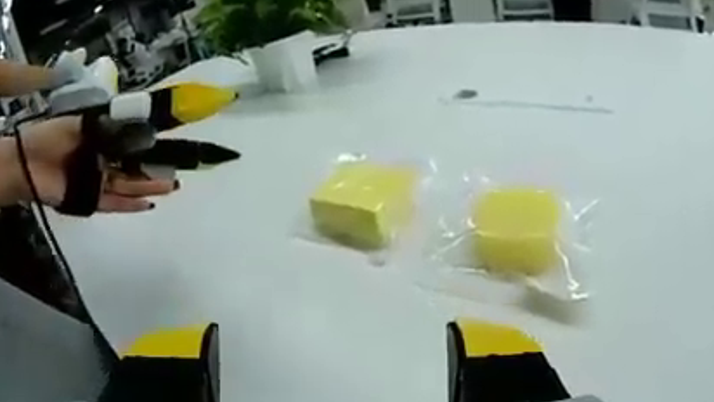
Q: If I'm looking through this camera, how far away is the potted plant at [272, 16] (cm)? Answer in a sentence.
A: The distance between the lens and the potted plant at [272, 16] is 73.9 centimeters.
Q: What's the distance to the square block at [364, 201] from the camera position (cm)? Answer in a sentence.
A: The square block at [364, 201] appears at a camera distance of 34.2 centimeters.
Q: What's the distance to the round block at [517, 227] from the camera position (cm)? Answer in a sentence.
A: Looking through the camera, the round block at [517, 227] is about 25.8 centimeters away.
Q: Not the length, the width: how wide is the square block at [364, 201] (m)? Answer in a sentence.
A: To grasp the square block at [364, 201], the gripper must open about 0.103 meters.
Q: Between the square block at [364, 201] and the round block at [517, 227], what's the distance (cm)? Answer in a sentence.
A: As the crow flies, the square block at [364, 201] to the round block at [517, 227] is 14.3 centimeters.
